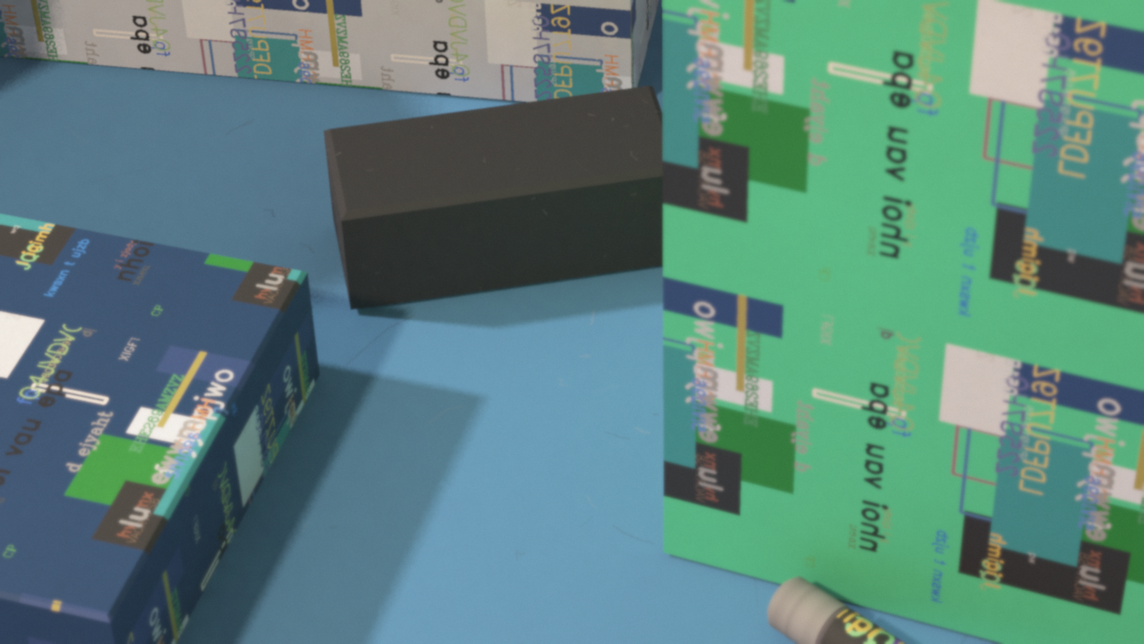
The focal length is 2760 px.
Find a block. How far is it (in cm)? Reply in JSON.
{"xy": [498, 196], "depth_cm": 51.6}
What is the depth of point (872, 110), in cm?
39.9
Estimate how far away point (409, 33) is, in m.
0.57
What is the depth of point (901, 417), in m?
0.44
